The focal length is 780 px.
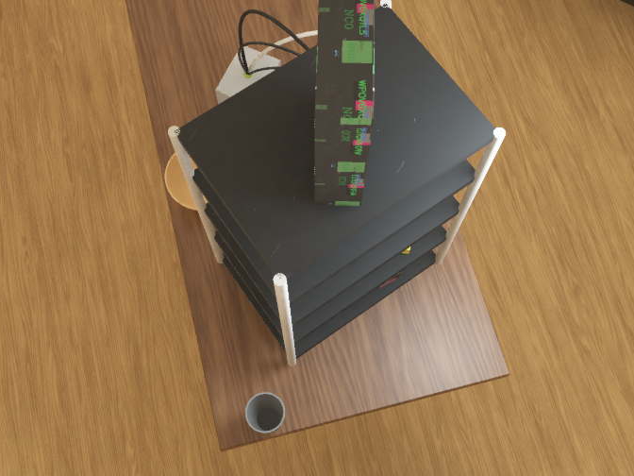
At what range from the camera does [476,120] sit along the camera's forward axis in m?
1.054

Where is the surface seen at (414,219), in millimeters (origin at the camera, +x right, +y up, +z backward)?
(144, 27, -1157)

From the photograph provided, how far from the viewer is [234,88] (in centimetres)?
161.5

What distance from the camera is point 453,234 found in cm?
140.1

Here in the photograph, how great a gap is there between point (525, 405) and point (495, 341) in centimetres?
97.8

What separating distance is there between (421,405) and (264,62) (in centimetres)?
123.9

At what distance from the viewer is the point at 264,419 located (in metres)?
1.462

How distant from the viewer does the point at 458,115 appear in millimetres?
1056

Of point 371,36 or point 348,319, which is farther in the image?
point 348,319

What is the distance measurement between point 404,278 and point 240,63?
562 mm

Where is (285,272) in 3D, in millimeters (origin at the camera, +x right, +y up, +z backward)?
(-40, -43, -982)

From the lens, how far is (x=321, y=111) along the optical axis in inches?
31.23

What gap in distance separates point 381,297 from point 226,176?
1.948ft

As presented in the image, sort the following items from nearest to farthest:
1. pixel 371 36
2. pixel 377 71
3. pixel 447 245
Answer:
1. pixel 371 36
2. pixel 377 71
3. pixel 447 245

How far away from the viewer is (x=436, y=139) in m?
1.044

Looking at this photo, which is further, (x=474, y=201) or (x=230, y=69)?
(x=474, y=201)

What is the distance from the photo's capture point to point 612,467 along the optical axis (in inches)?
91.99
